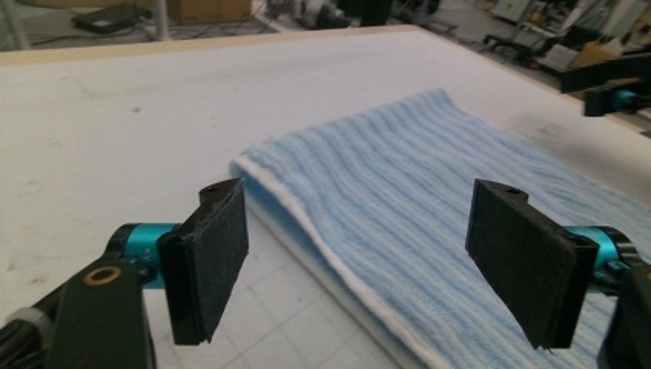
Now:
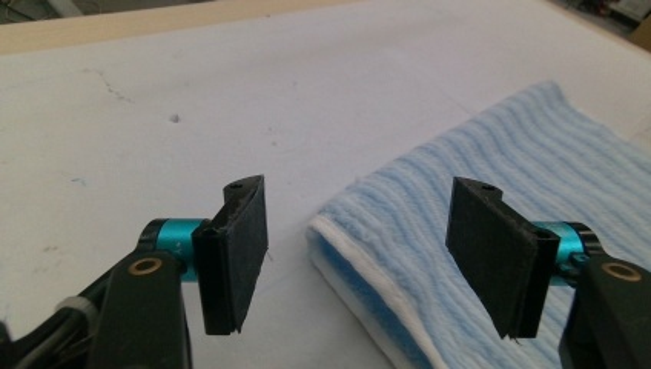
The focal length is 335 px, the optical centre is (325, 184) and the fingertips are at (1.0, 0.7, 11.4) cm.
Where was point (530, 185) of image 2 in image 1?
[412, 151]
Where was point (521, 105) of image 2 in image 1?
[412, 102]
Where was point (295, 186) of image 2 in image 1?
[229, 151]
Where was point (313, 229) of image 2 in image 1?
[237, 165]
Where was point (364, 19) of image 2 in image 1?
[297, 51]
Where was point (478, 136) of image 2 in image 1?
[372, 118]
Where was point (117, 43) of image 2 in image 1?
[91, 63]
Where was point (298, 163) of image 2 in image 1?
[233, 138]
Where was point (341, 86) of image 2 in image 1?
[272, 92]
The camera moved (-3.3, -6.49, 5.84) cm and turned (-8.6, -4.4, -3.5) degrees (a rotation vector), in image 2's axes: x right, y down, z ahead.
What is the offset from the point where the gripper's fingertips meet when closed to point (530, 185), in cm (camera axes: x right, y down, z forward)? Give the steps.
Match in image 1: (412, 151)
Lens distortion: small
Without the rotation = (412, 151) rotated by (8.6, 4.4, 3.5) degrees = (446, 104)
Parallax in x = 446 − 530 = -84 px
Pixels from centre = 446 − 325 = 121 px
Depth = (focal length × move right − pixels from centre × move ahead) ÷ parallax = (335 × (-3.3) − 121 × 5.84) ÷ (-84) = (-1105.5 − 706.64) ÷ (-84) = -1812.14 ÷ (-84) = 21.6 cm
Right of the camera = (x − centre x) × depth ÷ focal length = (530 − 325) × 21.6 ÷ 335 = 13.2 cm
Down from the camera = (y − centre y) × depth ÷ focal length = (185 − 184) × 21.6 ÷ 335 = 0.1 cm
Offset = (right, down, depth) − fingertips = (13.2, 0.1, 21.6) − (1.0, 0.7, 11.4) = (12.2, -0.6, 10.2) cm
Is that point where the fingertips would close? no
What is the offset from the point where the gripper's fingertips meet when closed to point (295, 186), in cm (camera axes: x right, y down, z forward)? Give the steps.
Match in image 1: (229, 151)
Lens distortion: small
Without the rotation = (229, 151) rotated by (8.6, 4.4, 3.5) degrees = (258, 95)
Parallax in y = 95 − 186 = -91 px
Pixels from centre = 95 − 184 = -89 px
Depth = (focal length × move down − pixels from centre × move ahead) ÷ parallax = (335 × (-6.49) − (-89) × 5.84) ÷ (-91) = (-2174.15 − (-519.76)) ÷ (-91) = -1654.39 ÷ (-91) = 18.2 cm
Right of the camera = (x − centre x) × depth ÷ focal length = (295 − 325) × 18.2 ÷ 335 = -1.6 cm
Down from the camera = (y − centre y) × depth ÷ focal length = (186 − 184) × 18.2 ÷ 335 = 0.1 cm
Offset = (right, down, depth) − fingertips = (-1.6, 0.1, 18.2) − (1.0, 0.7, 11.4) = (-2.6, -0.6, 6.8) cm
Is that point where the fingertips would close? no
